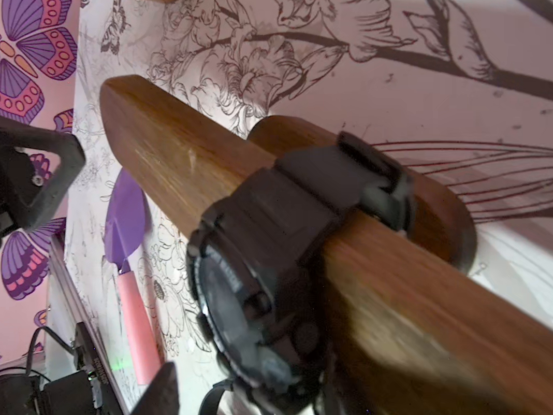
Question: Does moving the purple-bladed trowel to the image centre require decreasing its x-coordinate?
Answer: No.

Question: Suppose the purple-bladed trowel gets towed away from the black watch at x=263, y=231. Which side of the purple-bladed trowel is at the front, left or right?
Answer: Left.

